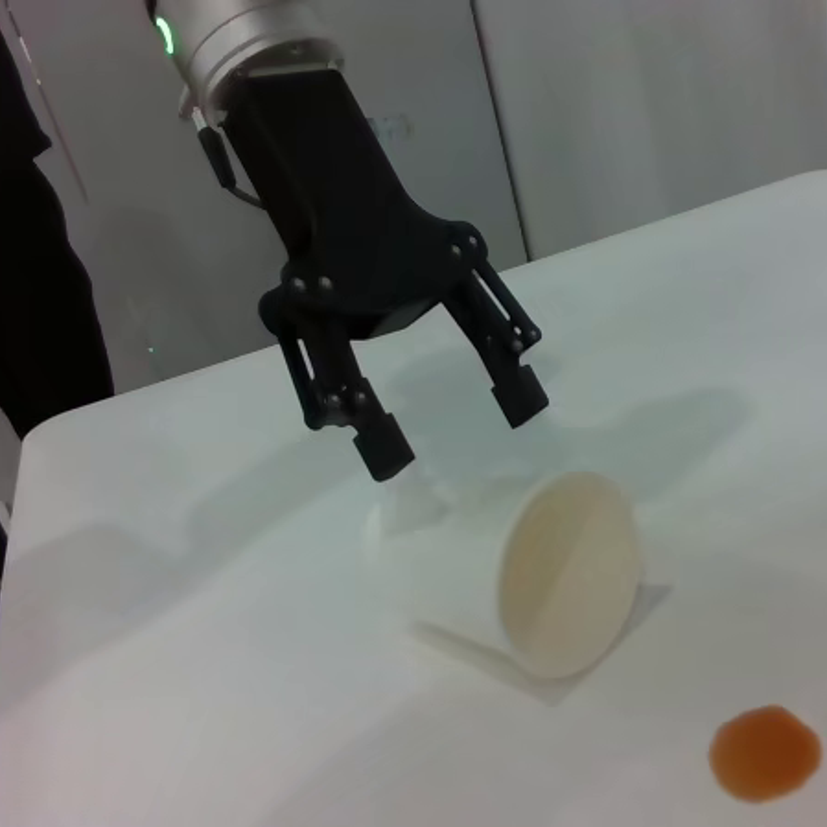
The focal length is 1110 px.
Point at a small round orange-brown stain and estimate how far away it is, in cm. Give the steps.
Pixel: (765, 750)
Opposite edges: (716, 778), (812, 730)
Span in the image = sqrt((812 - 716)^2 + (778 - 730)^2) = 107 px
Real span ≈ 3.4 cm
Distance = focal length * real span / span in the image = 1110 * 3.4 / 107 = 35.3 cm
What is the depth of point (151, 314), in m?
2.049
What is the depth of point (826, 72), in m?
0.814
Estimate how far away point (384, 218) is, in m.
0.397
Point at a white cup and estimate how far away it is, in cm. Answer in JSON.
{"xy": [549, 553], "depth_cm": 39.3}
